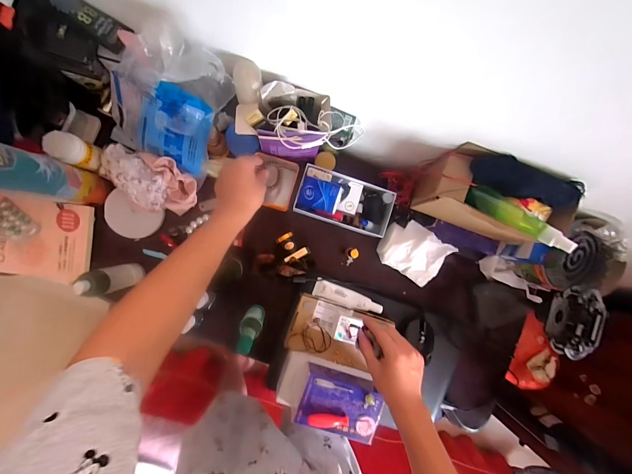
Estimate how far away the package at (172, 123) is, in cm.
47.7
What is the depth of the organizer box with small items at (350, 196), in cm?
57.8
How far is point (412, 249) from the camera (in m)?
0.56
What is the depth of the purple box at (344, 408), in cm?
51.7
